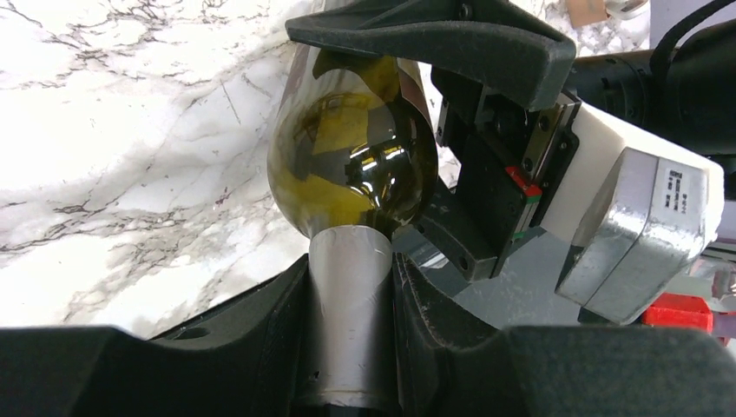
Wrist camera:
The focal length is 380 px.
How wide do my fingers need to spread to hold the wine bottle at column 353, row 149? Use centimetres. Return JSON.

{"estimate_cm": 6.8}

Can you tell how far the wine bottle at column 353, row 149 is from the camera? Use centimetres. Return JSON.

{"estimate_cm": 13.7}

